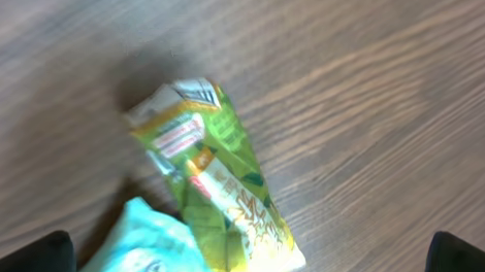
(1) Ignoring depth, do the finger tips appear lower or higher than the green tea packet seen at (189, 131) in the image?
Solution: Lower
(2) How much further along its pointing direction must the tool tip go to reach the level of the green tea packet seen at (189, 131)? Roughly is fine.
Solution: ~8 centimetres
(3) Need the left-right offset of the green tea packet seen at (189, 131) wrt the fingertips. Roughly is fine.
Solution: Left by 3 centimetres
